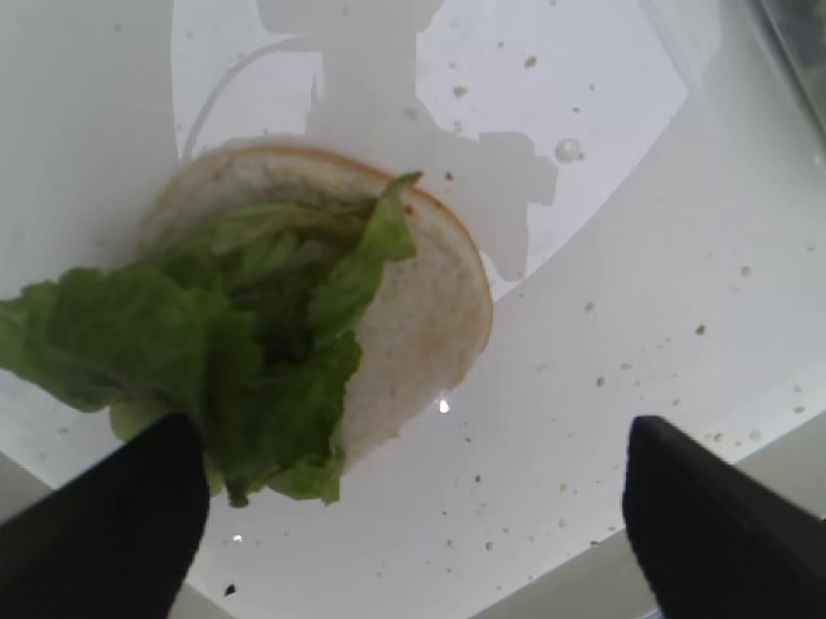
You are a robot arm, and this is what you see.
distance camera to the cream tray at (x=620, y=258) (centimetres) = 17
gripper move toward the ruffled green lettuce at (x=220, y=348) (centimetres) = left by 3, up by 2, forward by 0
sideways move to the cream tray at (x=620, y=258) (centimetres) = right by 5
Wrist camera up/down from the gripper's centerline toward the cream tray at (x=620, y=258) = up
